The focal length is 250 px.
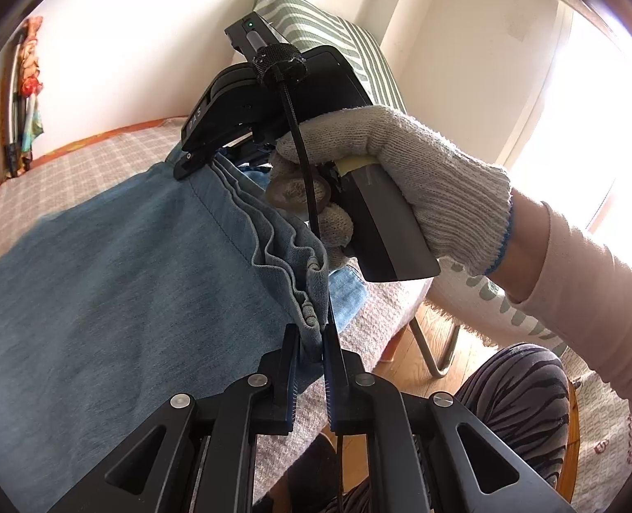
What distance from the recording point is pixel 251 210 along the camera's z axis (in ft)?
0.51

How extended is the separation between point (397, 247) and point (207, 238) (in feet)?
0.43

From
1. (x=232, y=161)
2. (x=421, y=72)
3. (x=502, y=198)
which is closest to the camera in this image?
(x=502, y=198)

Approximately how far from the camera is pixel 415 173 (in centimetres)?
11.0

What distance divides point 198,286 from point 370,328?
148 millimetres

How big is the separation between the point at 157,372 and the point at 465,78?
143.9 cm

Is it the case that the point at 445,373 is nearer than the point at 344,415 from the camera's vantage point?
No

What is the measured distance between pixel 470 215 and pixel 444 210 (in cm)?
1.5

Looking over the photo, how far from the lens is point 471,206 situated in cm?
10.7

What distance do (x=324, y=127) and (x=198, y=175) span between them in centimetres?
14.1

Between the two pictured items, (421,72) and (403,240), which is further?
(421,72)

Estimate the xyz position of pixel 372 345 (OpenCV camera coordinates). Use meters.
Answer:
(0.049, 0.075, 0.201)

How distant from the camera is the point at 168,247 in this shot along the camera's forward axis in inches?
6.54

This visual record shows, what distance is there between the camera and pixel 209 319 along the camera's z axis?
0.14 m

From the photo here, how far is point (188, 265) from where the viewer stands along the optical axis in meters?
0.16

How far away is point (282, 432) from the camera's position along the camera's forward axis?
0.194ft

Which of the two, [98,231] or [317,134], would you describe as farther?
[98,231]

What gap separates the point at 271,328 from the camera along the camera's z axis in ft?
0.44

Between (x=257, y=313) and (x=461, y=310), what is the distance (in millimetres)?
417

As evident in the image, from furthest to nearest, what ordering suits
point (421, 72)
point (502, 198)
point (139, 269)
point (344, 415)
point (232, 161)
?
point (421, 72)
point (232, 161)
point (139, 269)
point (502, 198)
point (344, 415)

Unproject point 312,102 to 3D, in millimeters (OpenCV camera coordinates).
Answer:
(-2, -79, 112)

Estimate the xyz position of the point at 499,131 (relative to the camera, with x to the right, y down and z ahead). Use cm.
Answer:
(87.7, -60.8, 85.6)

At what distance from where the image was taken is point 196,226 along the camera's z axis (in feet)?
0.59
